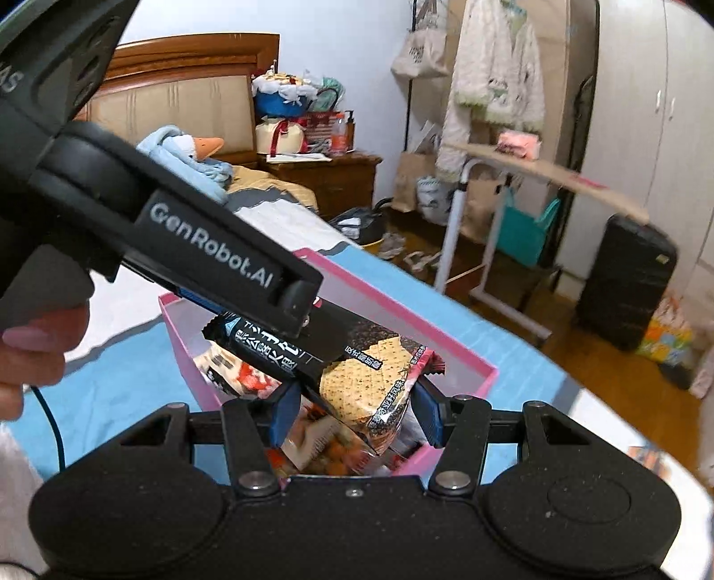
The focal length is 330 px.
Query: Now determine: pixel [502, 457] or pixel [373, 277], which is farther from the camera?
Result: Pixel [373, 277].
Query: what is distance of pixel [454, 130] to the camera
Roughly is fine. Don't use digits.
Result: One hundred eighteen centimetres.
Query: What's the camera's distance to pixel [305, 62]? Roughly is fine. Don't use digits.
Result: One hundred twenty centimetres.
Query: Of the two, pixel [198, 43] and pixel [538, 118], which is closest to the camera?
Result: Pixel [198, 43].
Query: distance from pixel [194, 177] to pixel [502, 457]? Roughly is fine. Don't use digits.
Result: Ninety-three centimetres.
